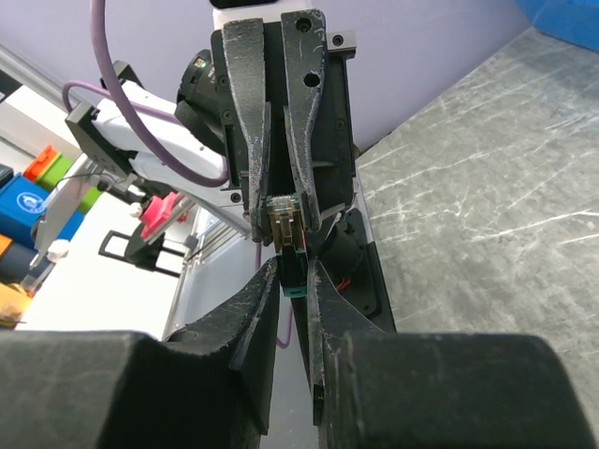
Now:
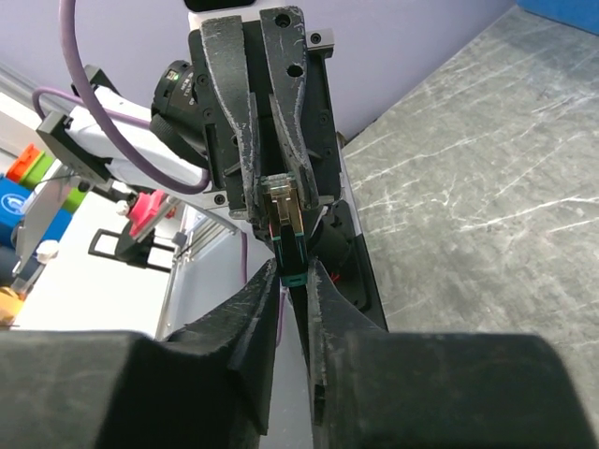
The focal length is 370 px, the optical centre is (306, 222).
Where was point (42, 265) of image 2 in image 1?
[52, 263]
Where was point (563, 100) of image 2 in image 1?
[576, 118]
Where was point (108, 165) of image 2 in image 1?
[131, 159]
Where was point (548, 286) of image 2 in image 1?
[558, 296]
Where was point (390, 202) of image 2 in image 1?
[403, 212]
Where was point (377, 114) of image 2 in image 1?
[392, 127]
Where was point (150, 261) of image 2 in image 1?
[158, 265]
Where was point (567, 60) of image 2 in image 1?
[581, 80]
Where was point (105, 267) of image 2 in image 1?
[113, 269]
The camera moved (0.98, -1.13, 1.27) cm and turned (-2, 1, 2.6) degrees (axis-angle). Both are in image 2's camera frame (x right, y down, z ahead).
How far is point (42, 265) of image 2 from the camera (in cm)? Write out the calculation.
In image 1: (52, 263)
Lens distortion: small
Without the rotation = (52, 263) rotated by (2, -1, -2.6) degrees = (45, 262)
Disparity in x = 45 - 42 = 3 px, too small to triangulate
Estimated depth ≈ 229.5 cm
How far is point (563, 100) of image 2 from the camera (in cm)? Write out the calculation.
In image 1: (576, 118)
Lens distortion: small
Without the rotation = (576, 118) rotated by (2, -1, -2.6) degrees = (564, 93)
Disparity in y = 93 - 100 = -7 px, too small to triangulate
Estimated depth ≈ 39.7 cm
